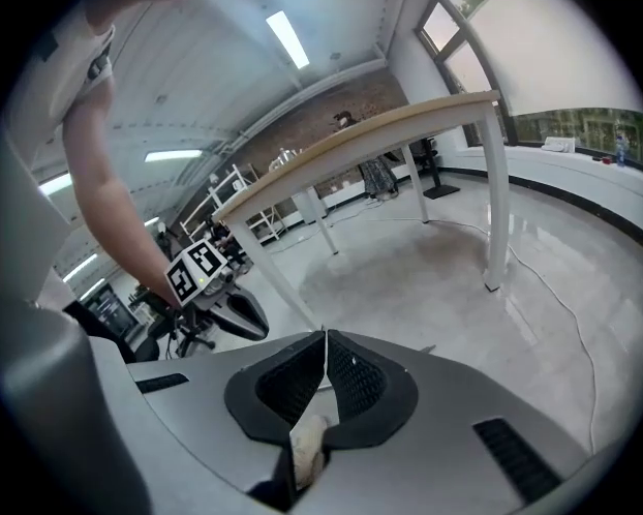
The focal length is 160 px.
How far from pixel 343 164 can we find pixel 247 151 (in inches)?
151.76

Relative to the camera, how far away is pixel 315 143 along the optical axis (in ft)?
9.04

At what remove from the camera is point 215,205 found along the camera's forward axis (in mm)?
3426

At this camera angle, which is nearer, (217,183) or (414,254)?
(414,254)

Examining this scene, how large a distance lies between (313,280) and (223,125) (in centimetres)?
348.1

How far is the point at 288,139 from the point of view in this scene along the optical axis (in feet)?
9.10

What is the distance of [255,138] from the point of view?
282.0cm

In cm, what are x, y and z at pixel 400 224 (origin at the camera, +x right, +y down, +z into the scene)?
(71.7, -29.5, 131.9)

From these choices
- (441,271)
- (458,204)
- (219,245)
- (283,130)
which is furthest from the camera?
(283,130)

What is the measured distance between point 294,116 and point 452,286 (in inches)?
147.46

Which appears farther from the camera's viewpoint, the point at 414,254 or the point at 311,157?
the point at 414,254

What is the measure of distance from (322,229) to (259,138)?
3.09 meters

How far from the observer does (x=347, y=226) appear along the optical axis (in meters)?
1.93

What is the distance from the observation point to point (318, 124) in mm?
2556

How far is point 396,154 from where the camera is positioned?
2549 millimetres

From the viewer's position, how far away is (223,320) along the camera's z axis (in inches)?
8.15

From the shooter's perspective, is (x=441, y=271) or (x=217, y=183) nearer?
(x=441, y=271)

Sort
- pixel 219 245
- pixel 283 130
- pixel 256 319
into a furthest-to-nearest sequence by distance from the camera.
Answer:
pixel 283 130 → pixel 219 245 → pixel 256 319

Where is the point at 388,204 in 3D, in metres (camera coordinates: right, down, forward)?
(0.911, -0.729, 1.989)

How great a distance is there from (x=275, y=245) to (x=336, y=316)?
243.0 cm

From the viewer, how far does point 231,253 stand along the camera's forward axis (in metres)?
2.30

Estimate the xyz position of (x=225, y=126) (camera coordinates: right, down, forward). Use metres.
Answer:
(-1.915, -2.608, 2.302)

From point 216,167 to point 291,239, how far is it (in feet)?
9.50
